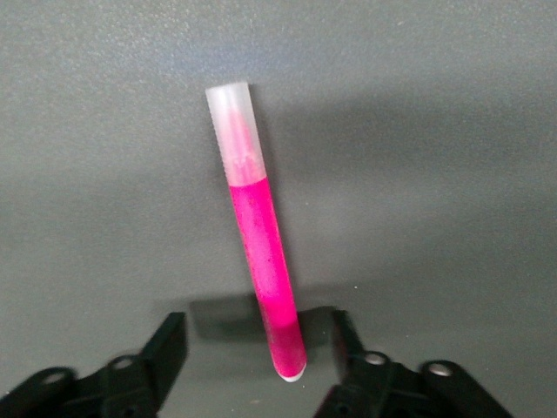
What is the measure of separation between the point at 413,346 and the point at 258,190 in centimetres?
11.2

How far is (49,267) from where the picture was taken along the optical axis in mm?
159

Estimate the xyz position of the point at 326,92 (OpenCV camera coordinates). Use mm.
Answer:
(17, -46, 128)

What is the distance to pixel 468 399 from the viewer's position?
9.0 centimetres

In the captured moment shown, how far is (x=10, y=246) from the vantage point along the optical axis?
0.510 feet

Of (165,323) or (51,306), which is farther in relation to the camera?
(51,306)

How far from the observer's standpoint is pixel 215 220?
14.7 cm

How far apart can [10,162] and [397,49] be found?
0.163 metres

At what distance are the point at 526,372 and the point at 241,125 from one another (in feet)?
0.606

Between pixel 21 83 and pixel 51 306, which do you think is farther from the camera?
pixel 51 306

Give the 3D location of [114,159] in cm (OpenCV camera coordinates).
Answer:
(-6.9, -2.2, 14.0)

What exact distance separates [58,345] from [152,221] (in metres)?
0.092

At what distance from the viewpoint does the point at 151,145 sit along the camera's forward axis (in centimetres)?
13.7

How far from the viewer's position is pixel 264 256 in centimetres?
13.9

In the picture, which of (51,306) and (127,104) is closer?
(127,104)

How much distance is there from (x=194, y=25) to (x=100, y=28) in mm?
35

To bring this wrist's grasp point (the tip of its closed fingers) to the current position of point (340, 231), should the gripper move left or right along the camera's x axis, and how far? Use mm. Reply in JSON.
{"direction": "right", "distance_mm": 36}

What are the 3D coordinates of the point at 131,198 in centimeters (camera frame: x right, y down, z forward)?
(-6.5, -0.6, 14.5)

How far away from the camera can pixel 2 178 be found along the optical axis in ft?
0.473

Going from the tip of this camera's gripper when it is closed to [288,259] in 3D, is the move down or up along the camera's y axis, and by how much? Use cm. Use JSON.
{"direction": "up", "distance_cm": 4.1}

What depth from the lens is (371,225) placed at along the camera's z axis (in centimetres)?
14.6

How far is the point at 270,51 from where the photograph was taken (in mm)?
124

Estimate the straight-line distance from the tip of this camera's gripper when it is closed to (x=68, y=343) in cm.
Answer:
10.1

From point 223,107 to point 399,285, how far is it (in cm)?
10.9

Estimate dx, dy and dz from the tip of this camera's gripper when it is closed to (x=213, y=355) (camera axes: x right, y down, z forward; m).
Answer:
(-0.024, 0.011, 0.009)
